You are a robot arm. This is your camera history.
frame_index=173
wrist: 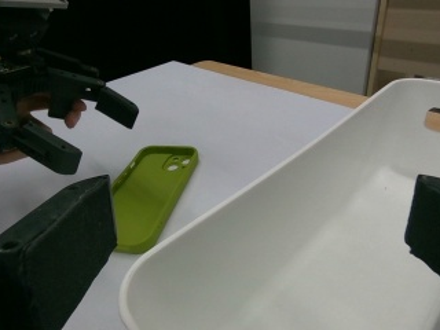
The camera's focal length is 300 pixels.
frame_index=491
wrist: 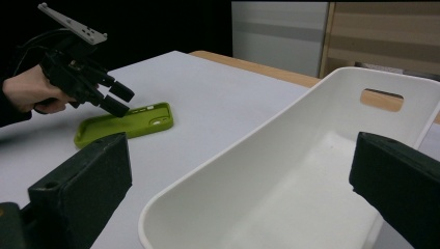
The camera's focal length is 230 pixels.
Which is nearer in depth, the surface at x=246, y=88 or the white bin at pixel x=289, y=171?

The white bin at pixel x=289, y=171

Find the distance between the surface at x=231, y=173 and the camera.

17.2 centimetres

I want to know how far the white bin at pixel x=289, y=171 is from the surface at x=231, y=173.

10.8 centimetres

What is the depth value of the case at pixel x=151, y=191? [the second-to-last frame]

31.2 centimetres

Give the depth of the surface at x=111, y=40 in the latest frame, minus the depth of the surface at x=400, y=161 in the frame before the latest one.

85.6 centimetres

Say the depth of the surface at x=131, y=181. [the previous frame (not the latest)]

33.3 centimetres

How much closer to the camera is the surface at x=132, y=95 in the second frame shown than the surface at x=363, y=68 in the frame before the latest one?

98.8 centimetres

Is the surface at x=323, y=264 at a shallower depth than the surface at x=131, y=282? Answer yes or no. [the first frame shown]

No

